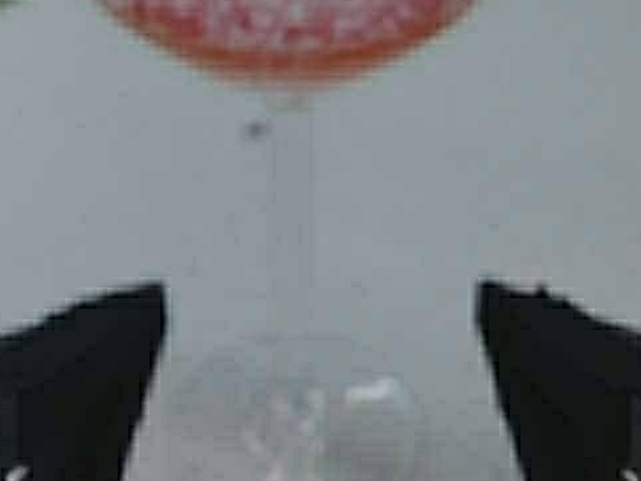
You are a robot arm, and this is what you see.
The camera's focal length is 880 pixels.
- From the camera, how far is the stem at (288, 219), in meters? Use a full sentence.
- From the lens, the stem at (288, 219) is about 0.266 m away.
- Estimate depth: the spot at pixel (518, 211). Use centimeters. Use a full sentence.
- In this image, the depth of the spot at pixel (518, 211) is roughly 30.9 cm.
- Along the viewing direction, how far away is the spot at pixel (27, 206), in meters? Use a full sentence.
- The spot at pixel (27, 206) has a depth from the camera of 0.319 m.
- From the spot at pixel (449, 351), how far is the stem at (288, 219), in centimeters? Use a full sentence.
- The stem at (288, 219) lies at a distance from the spot at pixel (449, 351) of about 6.2 cm.
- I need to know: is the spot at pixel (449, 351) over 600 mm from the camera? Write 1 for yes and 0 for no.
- 0
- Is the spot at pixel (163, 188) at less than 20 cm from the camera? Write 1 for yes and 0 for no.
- 0
